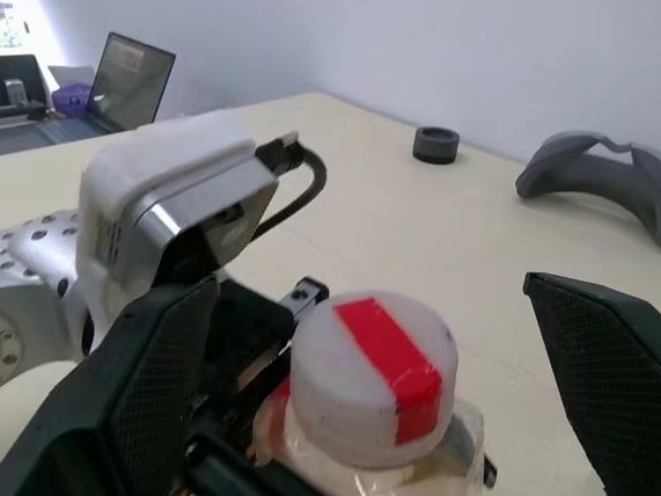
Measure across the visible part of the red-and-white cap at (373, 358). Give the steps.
Physical size ≈ 4.1 cm
Endpoints: (373, 292), (373, 467)
Size in the image = 467 - 292 = 175 px
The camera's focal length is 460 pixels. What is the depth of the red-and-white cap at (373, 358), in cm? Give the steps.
Distance = focal length · physical size / size in the image = 460 · 4.1 / 175 = 10.8 cm
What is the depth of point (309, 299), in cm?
17.3
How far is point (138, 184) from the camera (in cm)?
10.8
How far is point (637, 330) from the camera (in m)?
0.070
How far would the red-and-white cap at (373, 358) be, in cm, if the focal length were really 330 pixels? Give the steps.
Distance = focal length · physical size / size in the image = 330 · 4.1 / 175 = 7.7 cm
